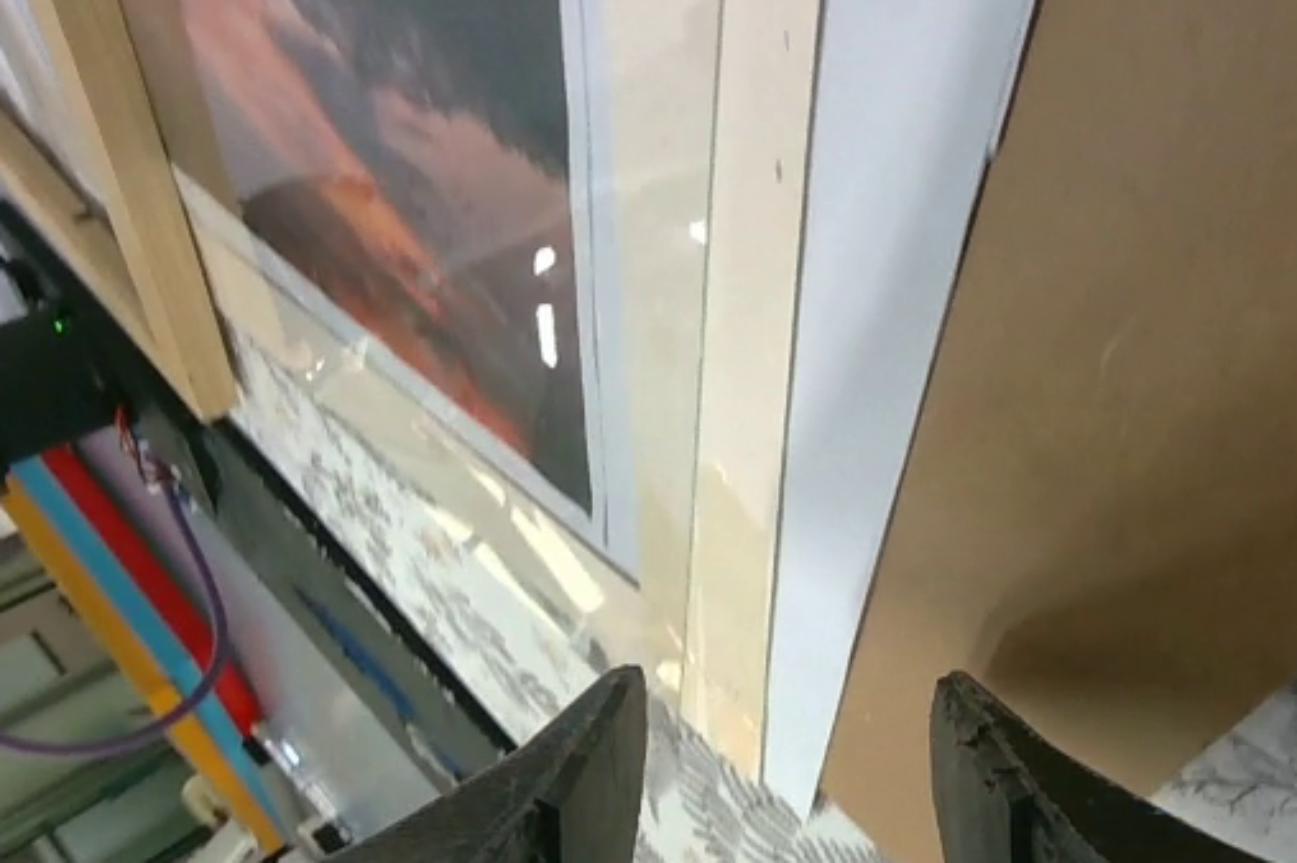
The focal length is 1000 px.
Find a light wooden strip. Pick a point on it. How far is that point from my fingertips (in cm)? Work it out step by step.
Where the fingertips would meet: at (785, 694), depth: about 14.9 cm
Light wooden strip: at (159, 264), depth: about 31.6 cm
Forward = object depth - fingertip depth = 31.6 - 14.9 = 16.7 cm
Right of the fingertips: about -20.2 cm
Down from the fingertips: about -11.7 cm
Total distance = sqrt(forward^2 + right^2 + down^2) = sqrt(16.7^2 + (-20.2)^2 + (-11.7)^2) = 28.7 cm
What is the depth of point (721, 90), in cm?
12.8
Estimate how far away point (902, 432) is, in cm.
13.8
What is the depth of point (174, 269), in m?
0.32
